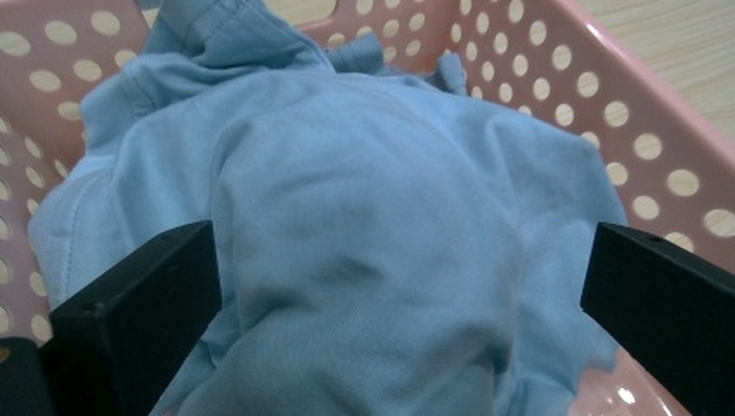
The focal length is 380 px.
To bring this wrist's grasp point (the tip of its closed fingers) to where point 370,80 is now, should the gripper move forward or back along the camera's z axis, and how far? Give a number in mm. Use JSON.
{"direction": "forward", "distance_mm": 29}

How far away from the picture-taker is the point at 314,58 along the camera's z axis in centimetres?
16.2

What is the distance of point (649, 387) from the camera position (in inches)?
6.04

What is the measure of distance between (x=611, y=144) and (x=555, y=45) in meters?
0.04

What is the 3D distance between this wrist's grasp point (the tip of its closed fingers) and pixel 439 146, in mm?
30

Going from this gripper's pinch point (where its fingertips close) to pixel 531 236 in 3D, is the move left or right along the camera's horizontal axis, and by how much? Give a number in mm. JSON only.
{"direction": "right", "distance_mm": 50}

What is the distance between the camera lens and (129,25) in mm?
144

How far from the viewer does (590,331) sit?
135mm

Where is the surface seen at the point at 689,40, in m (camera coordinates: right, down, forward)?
(0.222, -0.116, 0.258)

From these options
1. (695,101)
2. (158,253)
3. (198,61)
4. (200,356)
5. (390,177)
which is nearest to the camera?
(158,253)

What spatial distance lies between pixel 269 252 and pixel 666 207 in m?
0.13

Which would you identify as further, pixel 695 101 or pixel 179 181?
pixel 695 101

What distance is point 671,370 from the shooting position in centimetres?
6.9

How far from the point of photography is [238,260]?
11.0cm

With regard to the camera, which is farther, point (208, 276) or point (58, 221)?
point (58, 221)

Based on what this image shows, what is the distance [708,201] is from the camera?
0.11 meters

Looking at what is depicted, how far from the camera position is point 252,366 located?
9.4 centimetres

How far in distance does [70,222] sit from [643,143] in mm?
189

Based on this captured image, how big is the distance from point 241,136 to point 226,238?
3.3cm

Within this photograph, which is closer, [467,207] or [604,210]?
[467,207]

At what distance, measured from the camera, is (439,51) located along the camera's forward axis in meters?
0.21

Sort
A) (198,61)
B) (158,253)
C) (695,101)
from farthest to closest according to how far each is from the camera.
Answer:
(695,101), (198,61), (158,253)

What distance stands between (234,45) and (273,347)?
112mm

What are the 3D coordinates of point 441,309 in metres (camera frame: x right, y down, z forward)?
(0.017, 0.024, 0.089)

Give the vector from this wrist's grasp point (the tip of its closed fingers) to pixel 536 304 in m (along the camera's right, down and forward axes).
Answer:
(0.051, 0.027, 0.022)

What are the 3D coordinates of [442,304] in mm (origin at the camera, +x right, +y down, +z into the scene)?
(18, 23, 90)

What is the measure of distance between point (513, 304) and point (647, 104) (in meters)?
0.08
